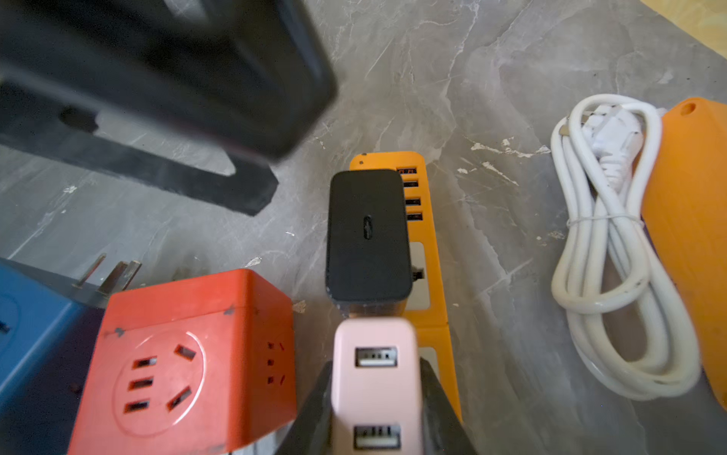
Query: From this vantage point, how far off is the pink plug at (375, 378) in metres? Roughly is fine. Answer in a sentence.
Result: It's 0.07 m away.
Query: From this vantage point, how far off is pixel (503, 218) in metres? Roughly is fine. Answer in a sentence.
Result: It's 0.18 m away.
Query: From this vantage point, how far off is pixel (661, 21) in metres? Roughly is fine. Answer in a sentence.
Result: It's 0.27 m away.
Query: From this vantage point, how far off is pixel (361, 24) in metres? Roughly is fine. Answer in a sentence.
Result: It's 0.29 m away.
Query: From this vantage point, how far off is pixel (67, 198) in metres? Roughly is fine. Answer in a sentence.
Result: It's 0.21 m away.
